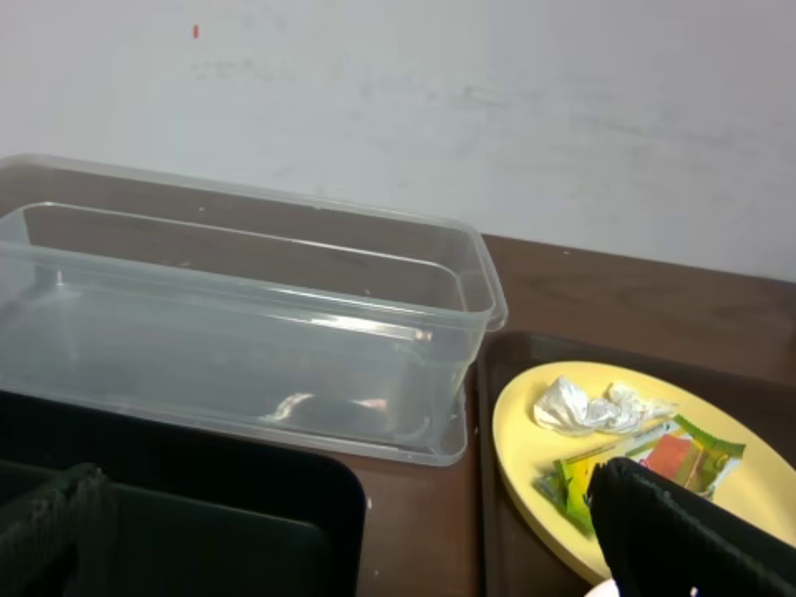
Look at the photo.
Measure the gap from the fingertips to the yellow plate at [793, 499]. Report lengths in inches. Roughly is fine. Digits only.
13
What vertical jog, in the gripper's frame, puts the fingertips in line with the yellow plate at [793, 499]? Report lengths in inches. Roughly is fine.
6 down
